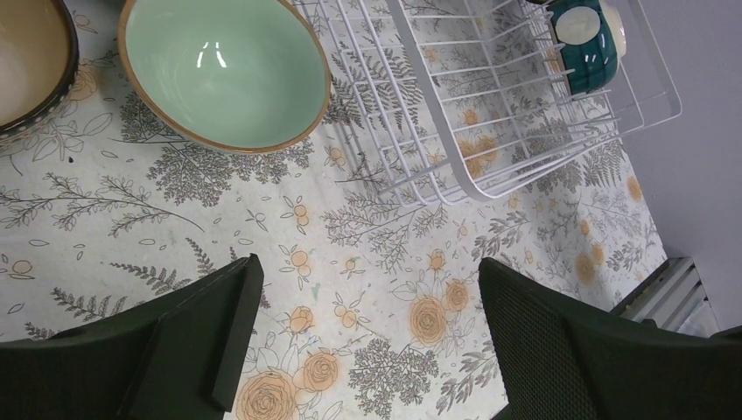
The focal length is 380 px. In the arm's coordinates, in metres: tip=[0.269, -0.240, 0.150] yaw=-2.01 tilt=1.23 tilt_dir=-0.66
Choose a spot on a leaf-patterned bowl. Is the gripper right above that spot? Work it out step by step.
Leaf-patterned bowl: at (39, 52)
Spot straight below the gripper: (266, 289)
Error right in the picture ≈ -0.141 m
Error up in the picture ≈ 0.114 m
Picture right, in the arm's axes = (cos(yaw), sin(yaw)) = (cos(-2.01), sin(-2.01)) = (-0.425, -0.905)
Picture up, in the arm's axes = (-sin(yaw), cos(yaw)) = (0.905, -0.425)
Move = error right · picture right + error up · picture up = -0.141 · (-0.425, -0.905) + 0.114 · (0.905, -0.425) = (0.163, 0.079) m
Goal = tip + move = (0.269, -0.240) + (0.163, 0.079) = (0.432, -0.161) m
Length of the move = √(0.163² + 0.079²) = 0.181 m
Lined up (within 0.02 m)? 0.181 ≥ 0.02, so no
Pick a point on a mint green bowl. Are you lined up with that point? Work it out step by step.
Mint green bowl: at (222, 57)
Spot straight below the gripper: (266, 289)
Error right in the picture ≈ -0.050 m
Error up in the picture ≈ 0.169 m
Picture right, in the arm's axes = (cos(yaw), sin(yaw)) = (cos(-2.01), sin(-2.01)) = (-0.425, -0.905)
Picture up, in the arm's axes = (-sin(yaw), cos(yaw)) = (0.905, -0.425)
Move = error right · picture right + error up · picture up = -0.050 · (-0.425, -0.905) + 0.169 · (0.905, -0.425) = (0.174, -0.027) m
Goal = tip + move = (0.269, -0.240) + (0.174, -0.027) = (0.443, -0.267) m
Length of the move = √(0.174² + (-0.027)²) = 0.176 m
Lined up (within 0.02 m)? 0.176 ≥ 0.02, so no
